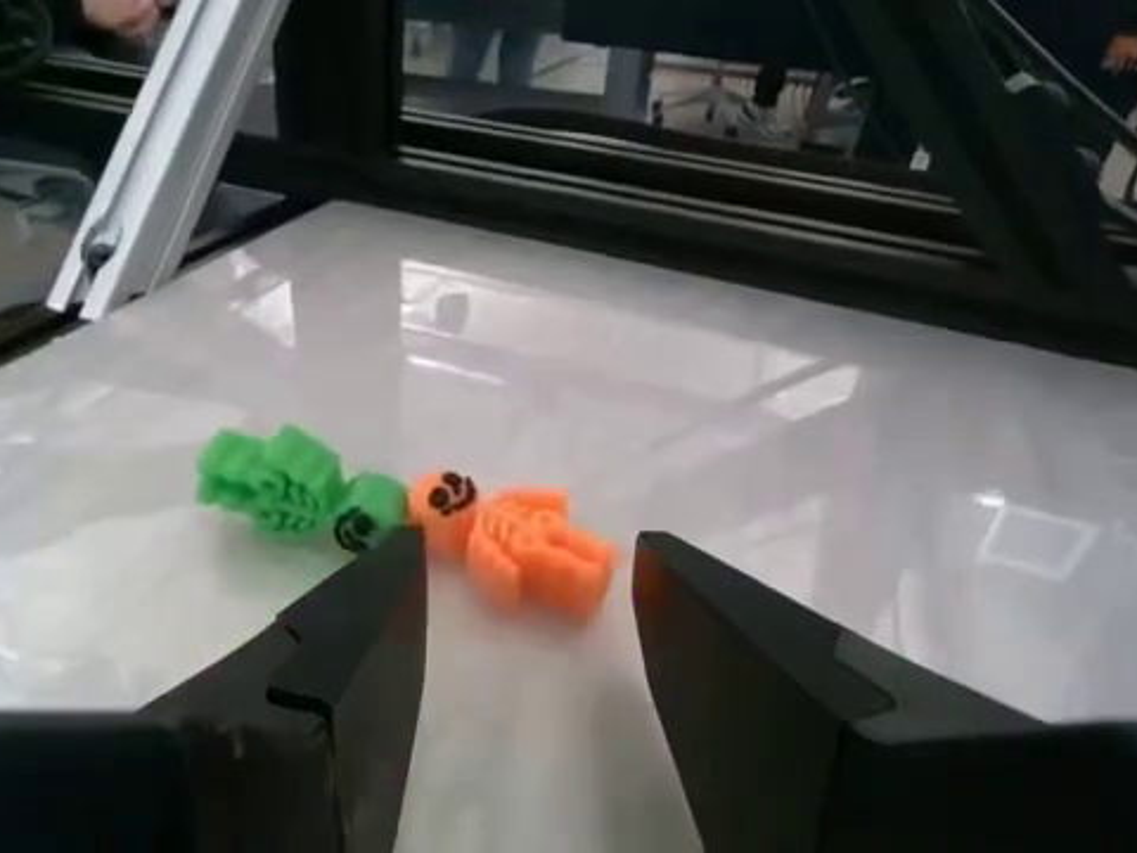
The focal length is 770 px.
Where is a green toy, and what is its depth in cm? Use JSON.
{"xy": [278, 482], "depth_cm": 12.4}
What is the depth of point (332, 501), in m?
0.13
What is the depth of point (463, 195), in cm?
26.1
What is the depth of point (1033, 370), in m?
0.20
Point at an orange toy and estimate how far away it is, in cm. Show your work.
Location: (515, 536)
Opposite edges: (499, 604), (518, 490)
Apparent size = √((518 - 499)² + (604 - 490)²) = 116 px
True size ≈ 1.9 cm
Distance = focal length × true size / apparent size = 770 × 1.9 / 116 = 12.6 cm
